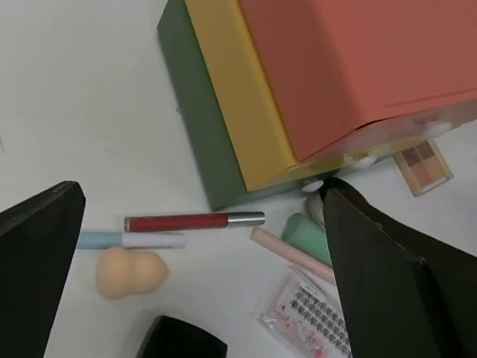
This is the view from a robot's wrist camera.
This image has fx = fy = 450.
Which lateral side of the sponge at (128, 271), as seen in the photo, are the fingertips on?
right
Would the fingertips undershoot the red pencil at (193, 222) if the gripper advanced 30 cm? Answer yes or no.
no
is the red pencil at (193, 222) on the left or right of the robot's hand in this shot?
left
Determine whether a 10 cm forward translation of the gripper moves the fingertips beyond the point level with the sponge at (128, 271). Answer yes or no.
yes
